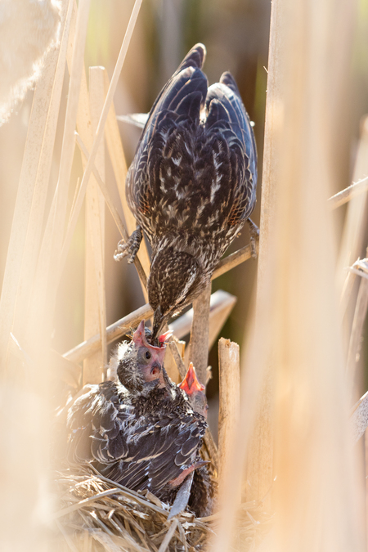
What's the nestling with open beak at (x=139, y=427)'s width, in millimeters? No need to be exact. 70 millimeters
For my lab report, what is the width of the dried reed stalk at (x=96, y=244), in millimeters? No need to be exact. My estimate is 9 millimeters.
Measured side to side, is the adult bird at (x=190, y=184) larger than 30 millimeters? yes
